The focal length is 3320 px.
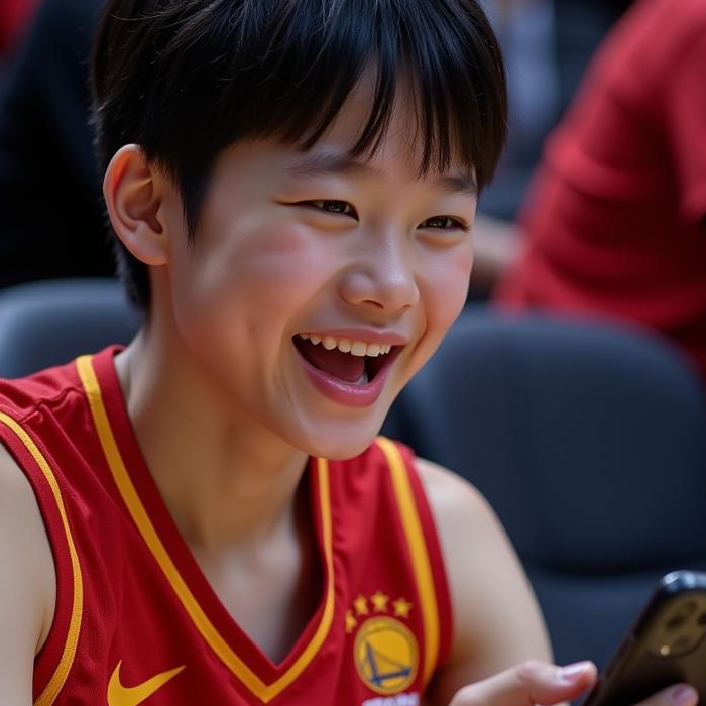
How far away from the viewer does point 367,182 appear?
2.11 m

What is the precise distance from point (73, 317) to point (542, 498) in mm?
690

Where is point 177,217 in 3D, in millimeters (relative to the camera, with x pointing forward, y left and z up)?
(2224, 118, 91)

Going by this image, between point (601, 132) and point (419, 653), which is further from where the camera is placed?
point (601, 132)

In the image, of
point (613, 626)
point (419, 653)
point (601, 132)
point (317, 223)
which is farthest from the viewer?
point (601, 132)

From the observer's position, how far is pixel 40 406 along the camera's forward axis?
228 cm

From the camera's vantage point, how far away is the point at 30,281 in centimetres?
489

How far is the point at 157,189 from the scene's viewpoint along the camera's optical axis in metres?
2.26

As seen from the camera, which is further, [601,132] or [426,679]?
[601,132]

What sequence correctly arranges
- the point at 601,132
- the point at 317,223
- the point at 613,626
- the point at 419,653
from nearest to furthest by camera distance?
the point at 317,223 → the point at 419,653 → the point at 613,626 → the point at 601,132

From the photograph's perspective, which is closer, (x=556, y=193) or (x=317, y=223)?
(x=317, y=223)

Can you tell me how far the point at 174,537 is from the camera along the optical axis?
2284 mm

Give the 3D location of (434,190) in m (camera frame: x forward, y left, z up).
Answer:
(2.17, -0.05, 0.11)

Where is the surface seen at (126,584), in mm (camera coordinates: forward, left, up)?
(2227, 152, -155)

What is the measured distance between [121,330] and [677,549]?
84 centimetres

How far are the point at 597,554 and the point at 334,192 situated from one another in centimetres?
196

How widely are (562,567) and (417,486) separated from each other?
1.35 metres

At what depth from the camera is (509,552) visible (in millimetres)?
2663

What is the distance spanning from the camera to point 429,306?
2.21 metres

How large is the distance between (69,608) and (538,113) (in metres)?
7.06

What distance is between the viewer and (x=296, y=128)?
2100 millimetres

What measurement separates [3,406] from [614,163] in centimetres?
278

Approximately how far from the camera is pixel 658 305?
192 inches
